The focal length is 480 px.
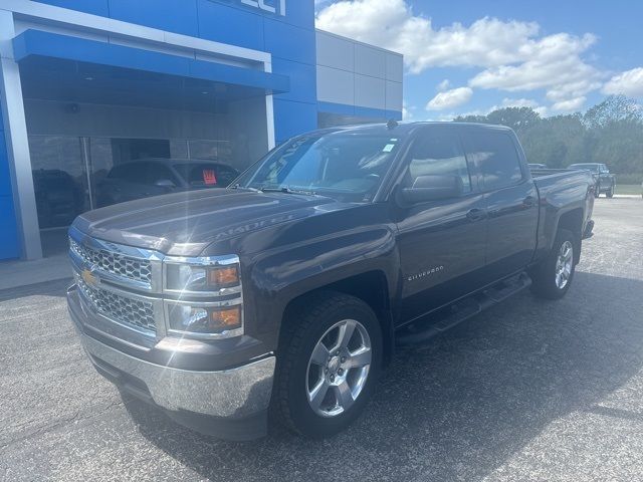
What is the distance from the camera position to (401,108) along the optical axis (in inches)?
944

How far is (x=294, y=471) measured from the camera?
8.79 ft

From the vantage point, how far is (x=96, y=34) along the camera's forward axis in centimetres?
959

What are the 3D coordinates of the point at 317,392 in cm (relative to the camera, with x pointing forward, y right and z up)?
(290, -2, -91)

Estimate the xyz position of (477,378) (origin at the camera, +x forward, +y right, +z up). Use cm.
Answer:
(375, 121, -106)

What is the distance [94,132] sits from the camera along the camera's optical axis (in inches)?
559

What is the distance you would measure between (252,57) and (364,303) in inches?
423

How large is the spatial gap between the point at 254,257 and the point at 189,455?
1.31m

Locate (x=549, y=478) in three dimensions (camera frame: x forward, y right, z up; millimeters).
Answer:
(2586, 1219, -1273)

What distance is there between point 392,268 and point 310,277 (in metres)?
0.76

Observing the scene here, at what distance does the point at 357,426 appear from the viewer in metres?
3.12

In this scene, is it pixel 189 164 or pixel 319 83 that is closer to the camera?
pixel 189 164

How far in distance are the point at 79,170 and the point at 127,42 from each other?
206 inches

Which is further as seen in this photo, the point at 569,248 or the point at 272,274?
the point at 569,248

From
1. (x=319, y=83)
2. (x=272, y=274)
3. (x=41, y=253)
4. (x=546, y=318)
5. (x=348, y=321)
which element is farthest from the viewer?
(x=319, y=83)

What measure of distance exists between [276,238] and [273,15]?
12.0 metres

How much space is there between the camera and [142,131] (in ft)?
49.6

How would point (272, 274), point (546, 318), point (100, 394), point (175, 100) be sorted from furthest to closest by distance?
1. point (175, 100)
2. point (546, 318)
3. point (100, 394)
4. point (272, 274)

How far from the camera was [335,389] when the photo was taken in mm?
3012

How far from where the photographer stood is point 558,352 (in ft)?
13.8

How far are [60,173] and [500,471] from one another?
13954mm

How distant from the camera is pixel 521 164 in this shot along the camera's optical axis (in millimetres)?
5066

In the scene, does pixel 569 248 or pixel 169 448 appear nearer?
pixel 169 448
